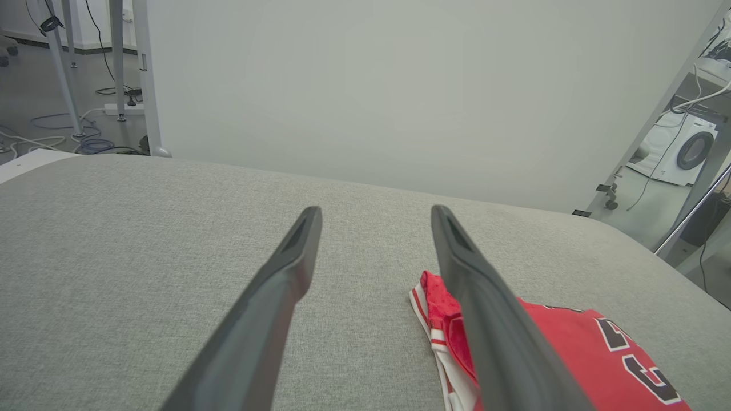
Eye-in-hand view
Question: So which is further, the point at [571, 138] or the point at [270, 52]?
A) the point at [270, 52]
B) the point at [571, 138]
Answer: B)

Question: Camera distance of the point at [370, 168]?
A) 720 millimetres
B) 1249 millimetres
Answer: A)

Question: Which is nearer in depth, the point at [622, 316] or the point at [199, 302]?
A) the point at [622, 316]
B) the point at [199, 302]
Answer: B)

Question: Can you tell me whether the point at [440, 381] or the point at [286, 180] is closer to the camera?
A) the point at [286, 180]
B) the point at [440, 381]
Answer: B)

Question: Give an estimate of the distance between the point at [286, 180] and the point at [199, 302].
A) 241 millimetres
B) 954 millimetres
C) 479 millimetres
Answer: A)

